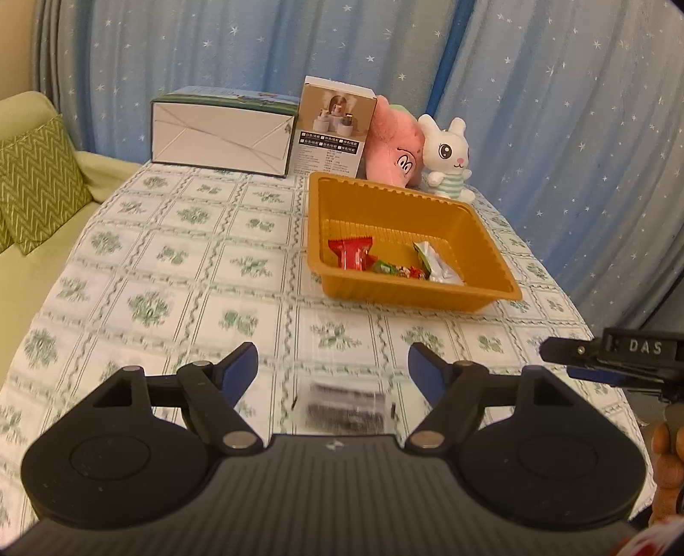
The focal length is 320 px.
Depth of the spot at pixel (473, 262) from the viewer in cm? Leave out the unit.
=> 44.8
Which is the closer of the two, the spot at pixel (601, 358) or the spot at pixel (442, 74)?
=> spot at pixel (601, 358)
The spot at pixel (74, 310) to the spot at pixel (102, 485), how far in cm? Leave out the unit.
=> 31.8
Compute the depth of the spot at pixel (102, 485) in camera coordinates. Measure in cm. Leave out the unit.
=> 3.7
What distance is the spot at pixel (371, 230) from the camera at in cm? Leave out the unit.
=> 48.4
